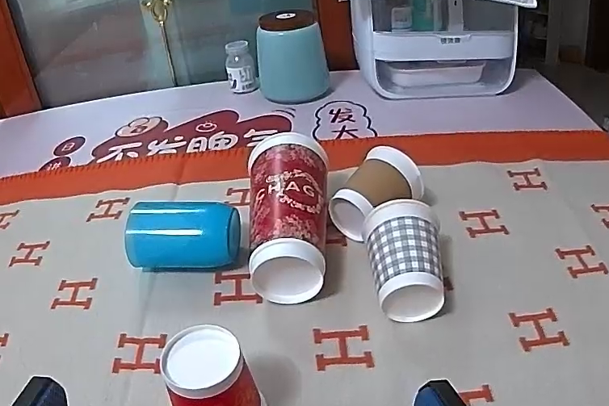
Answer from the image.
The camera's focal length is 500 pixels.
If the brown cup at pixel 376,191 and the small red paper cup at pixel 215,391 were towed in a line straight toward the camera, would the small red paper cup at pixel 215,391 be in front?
yes

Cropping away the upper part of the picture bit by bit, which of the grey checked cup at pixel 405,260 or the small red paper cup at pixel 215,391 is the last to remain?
the small red paper cup

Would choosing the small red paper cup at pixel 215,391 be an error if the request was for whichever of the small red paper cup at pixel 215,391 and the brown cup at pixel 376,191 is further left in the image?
no

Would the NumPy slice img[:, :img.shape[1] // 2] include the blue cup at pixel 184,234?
yes

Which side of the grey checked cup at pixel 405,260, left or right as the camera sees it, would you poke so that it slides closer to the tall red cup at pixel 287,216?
right

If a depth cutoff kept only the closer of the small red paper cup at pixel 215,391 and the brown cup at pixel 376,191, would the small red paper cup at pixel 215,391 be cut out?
no

